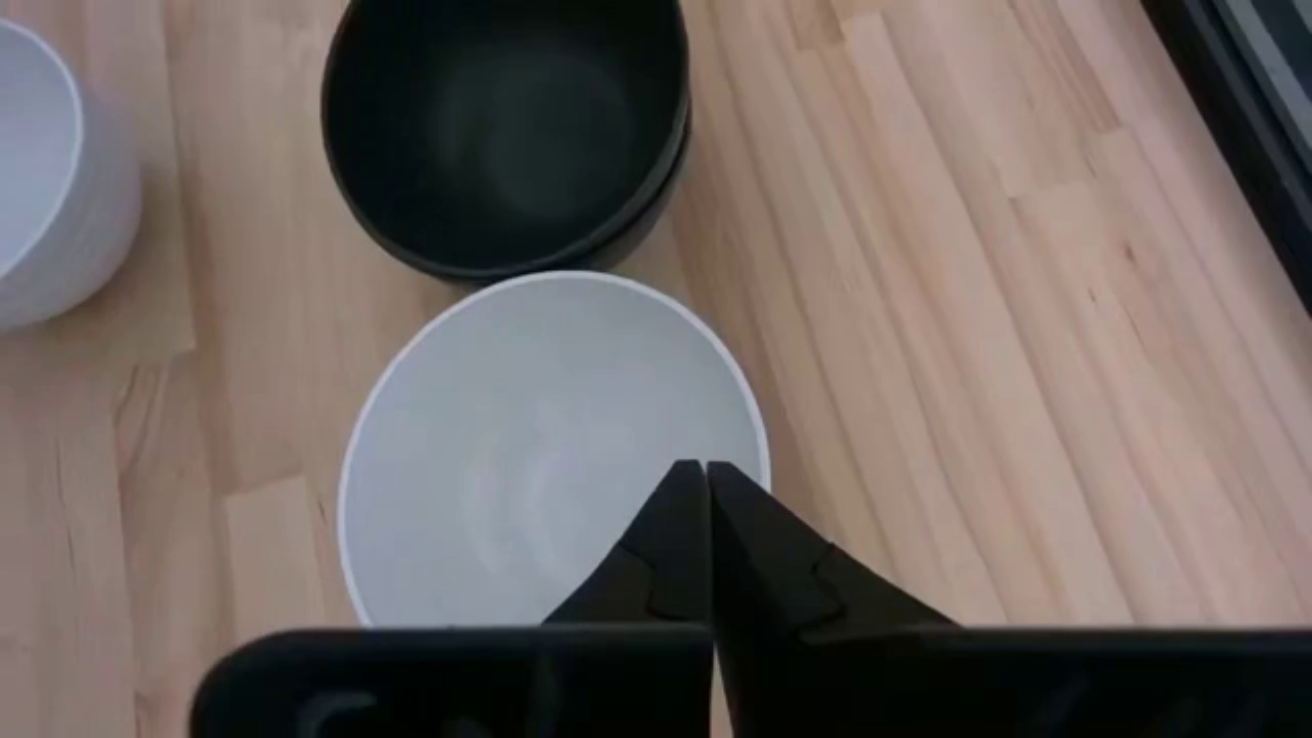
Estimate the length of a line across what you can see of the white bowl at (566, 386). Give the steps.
Actual size ≈ 14.6 cm
Edge pixels: (343, 555), (713, 335)
Apparent size = √((713 − 343)² + (555 − 335)²) = 430 px
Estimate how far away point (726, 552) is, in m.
0.082
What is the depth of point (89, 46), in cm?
38.2
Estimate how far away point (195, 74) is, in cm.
37.4
